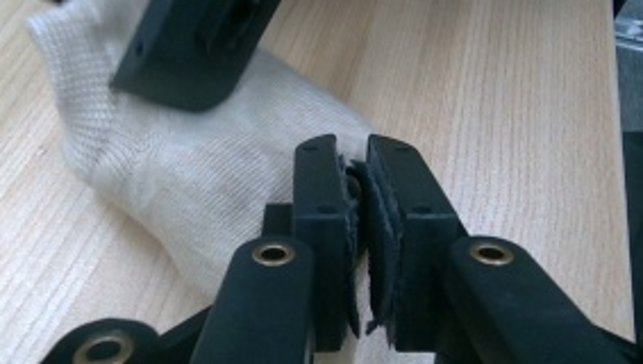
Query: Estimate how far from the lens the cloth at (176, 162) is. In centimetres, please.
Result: 10.1 cm.
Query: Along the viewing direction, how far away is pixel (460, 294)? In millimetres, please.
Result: 67 mm.
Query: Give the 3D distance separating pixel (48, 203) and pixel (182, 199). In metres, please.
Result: 0.052 m.
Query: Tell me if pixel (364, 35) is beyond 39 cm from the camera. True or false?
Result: False.
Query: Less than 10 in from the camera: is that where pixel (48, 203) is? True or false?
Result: True.
